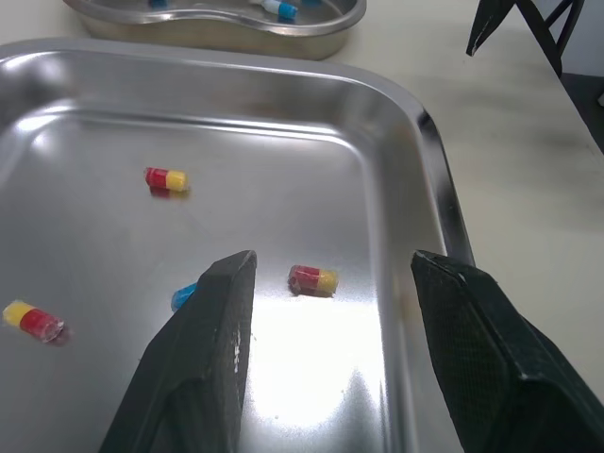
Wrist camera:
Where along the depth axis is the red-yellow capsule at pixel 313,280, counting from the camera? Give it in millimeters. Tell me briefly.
The camera sees the red-yellow capsule at pixel 313,280 at a depth of 136 millimeters.
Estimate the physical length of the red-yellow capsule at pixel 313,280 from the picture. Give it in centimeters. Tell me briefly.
Judging from the image, the red-yellow capsule at pixel 313,280 is about 1.8 centimeters long.
